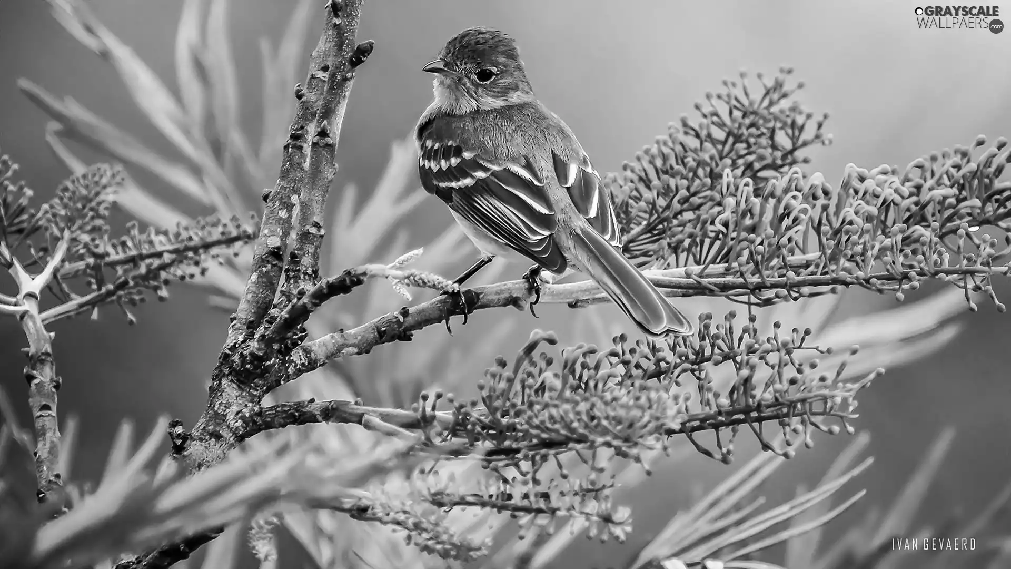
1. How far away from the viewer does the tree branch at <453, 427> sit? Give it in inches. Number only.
14.9
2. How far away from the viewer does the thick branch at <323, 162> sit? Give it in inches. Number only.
17.0
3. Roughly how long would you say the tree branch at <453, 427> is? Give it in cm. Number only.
19.9
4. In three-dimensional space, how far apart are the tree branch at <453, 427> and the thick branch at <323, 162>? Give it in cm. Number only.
11.3
